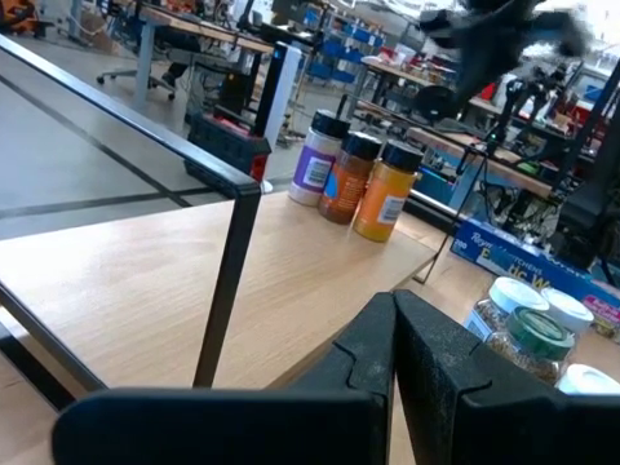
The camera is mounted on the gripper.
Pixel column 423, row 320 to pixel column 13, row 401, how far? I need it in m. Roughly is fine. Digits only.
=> 0.27
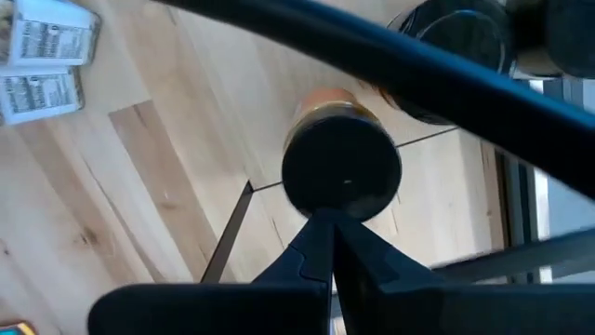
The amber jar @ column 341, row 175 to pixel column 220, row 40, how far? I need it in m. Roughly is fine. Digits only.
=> 0.14
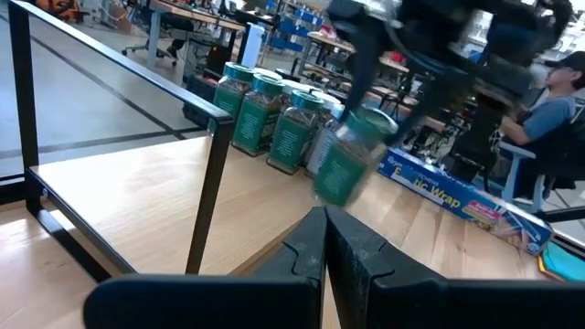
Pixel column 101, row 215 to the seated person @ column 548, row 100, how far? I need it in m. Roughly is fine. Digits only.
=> 2.38
